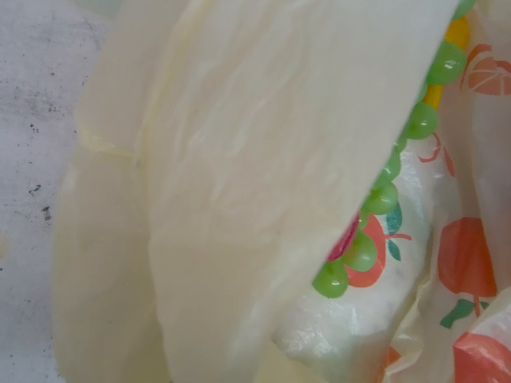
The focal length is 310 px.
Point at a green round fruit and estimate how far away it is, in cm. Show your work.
Location: (360, 259)
Endpoints: (353, 269), (372, 239)
Size in pixels = sqrt((372 - 353)**2 + (269 - 239)**2) = 36 px
True size ~ 1.7 cm
Distance from the camera = focal length * true size / size in pixels = 310 * 1.7 / 36 = 14.6 cm
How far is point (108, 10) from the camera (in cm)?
16.6
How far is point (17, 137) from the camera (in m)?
0.141
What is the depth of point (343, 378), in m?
0.157
